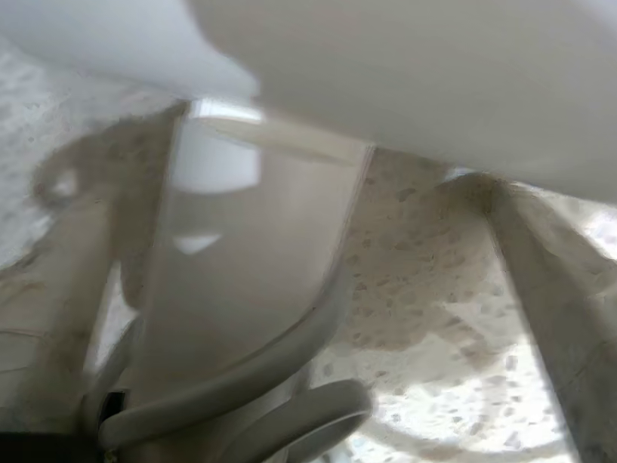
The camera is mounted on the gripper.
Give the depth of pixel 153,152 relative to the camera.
12.2 cm

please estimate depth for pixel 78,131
12.0 cm

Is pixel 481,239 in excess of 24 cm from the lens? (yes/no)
no

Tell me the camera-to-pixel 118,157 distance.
12.2 cm

